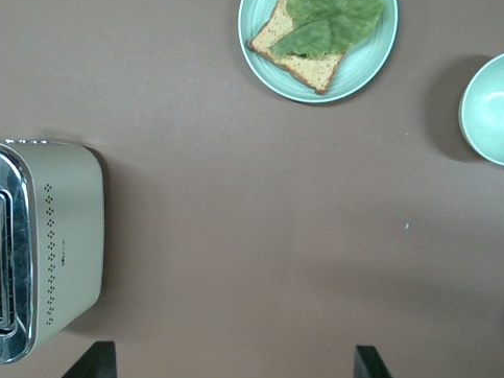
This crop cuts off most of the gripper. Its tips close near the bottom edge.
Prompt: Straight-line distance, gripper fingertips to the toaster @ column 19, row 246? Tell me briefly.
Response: About 36.2 centimetres.

